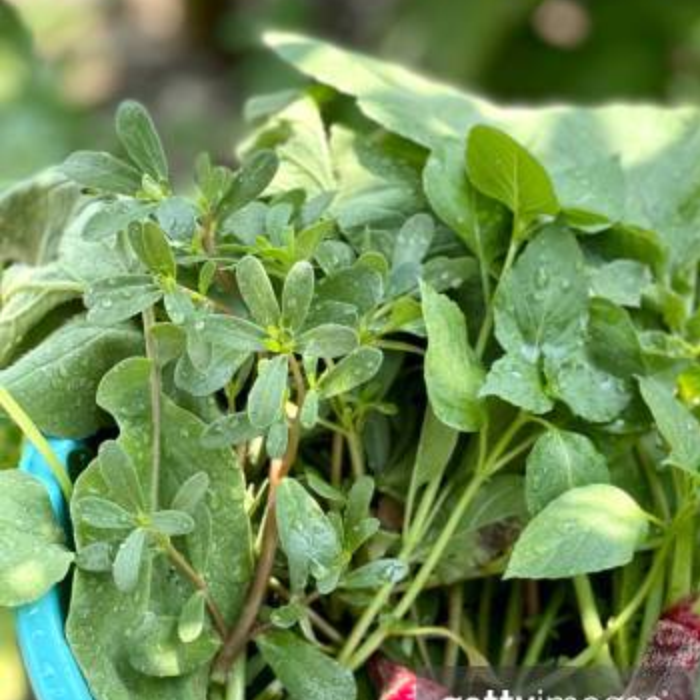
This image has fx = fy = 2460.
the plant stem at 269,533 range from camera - 57 centimetres
